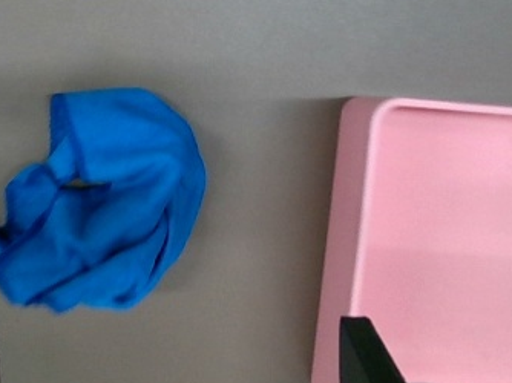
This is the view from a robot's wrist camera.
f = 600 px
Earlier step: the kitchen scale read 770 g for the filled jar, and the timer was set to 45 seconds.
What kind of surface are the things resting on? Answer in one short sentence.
They are on a plain grey surface.
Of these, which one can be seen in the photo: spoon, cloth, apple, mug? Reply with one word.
Cloth
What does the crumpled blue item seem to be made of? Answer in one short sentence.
It seems to be made of soft fabric.
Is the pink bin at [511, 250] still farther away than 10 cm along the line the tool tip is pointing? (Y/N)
Y
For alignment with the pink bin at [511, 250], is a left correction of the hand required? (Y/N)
N
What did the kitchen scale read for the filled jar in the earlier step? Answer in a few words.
It read 770 g.
